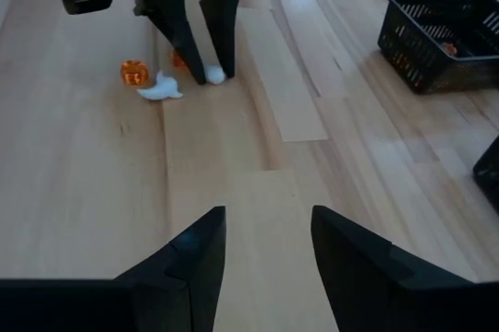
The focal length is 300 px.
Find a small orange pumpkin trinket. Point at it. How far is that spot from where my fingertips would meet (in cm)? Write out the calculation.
Where the fingertips would meet: pixel (268, 218), depth: about 10.9 cm
Small orange pumpkin trinket: pixel (135, 69), depth: about 25.6 cm
Ahead = object depth - fingertip depth = 25.6 - 10.9 = 14.7 cm
Right of the fingertips: about -10.0 cm
Down from the fingertips: about -10.3 cm
Total distance = sqrt(ahead^2 + right^2 + down^2) = sqrt(14.7^2 + (-10.0)^2 + (-10.3)^2) = 20.5 cm
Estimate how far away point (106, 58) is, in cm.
26.9
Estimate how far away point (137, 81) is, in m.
0.255
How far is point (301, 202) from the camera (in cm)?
21.4
